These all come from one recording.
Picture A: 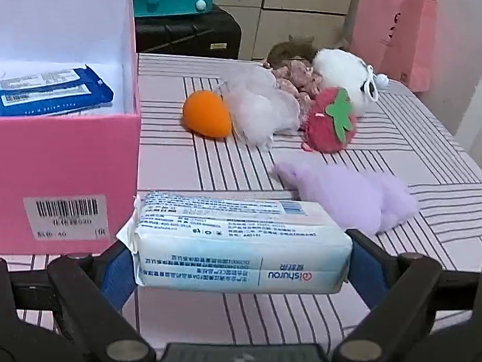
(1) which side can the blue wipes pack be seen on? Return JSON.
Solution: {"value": "left"}
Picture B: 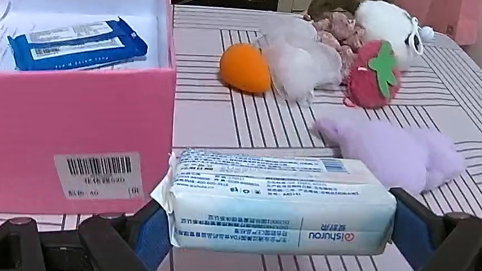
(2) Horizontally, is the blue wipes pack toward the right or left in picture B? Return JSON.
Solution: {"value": "left"}
